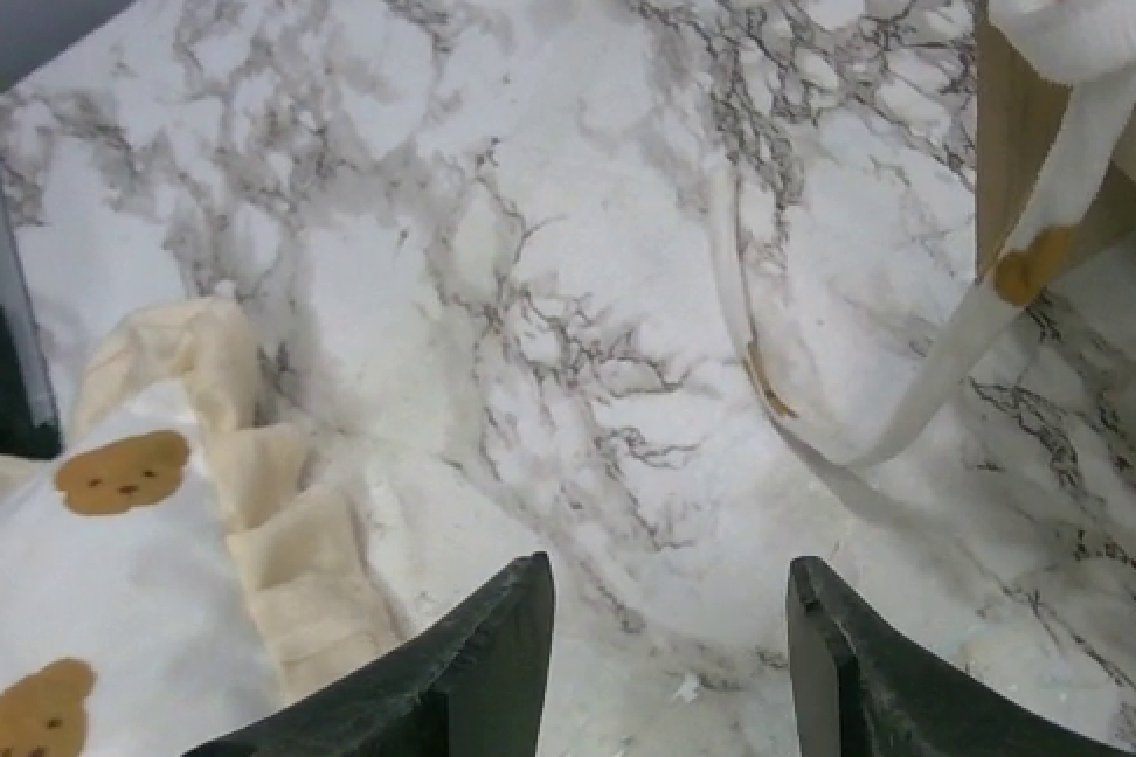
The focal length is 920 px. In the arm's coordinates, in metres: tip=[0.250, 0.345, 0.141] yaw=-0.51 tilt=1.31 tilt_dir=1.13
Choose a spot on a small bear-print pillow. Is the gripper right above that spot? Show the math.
Small bear-print pillow: at (104, 646)
Spot straight below the gripper: (794, 709)
Offset right in the picture ≈ -0.189 m
Offset up in the picture ≈ 0.018 m
Picture right, in the arm's axes = (cos(yaw), sin(yaw)) = (cos(-0.51), sin(-0.51)) = (0.873, -0.488)
Picture up, in the arm's axes = (-sin(yaw), cos(yaw)) = (0.488, 0.873)
Move = offset right × picture right + offset up × picture up = -0.189 × (0.873, -0.488) + 0.018 × (0.488, 0.873) = (-0.156, 0.108) m
Target = tip + move = (0.250, 0.345) + (-0.156, 0.108) = (0.094, 0.453) m
Distance to move = √((-0.156)² + 0.108²) = 0.190 m
Lined up (within 0.02 m)? 0.190 ≥ 0.02, so no
